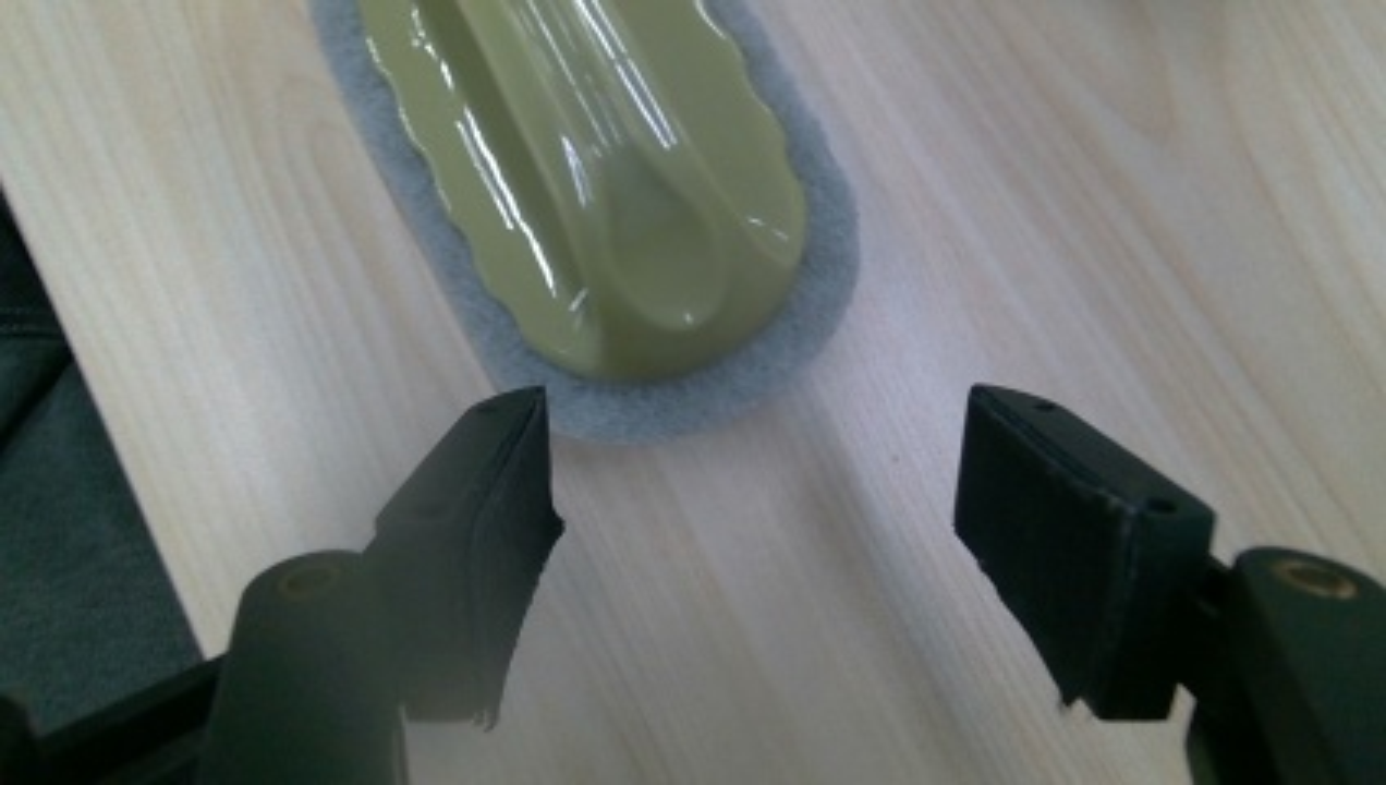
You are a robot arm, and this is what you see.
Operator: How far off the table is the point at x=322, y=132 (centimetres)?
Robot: 0.0 cm
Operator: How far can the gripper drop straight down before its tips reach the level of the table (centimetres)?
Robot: 4.1 cm
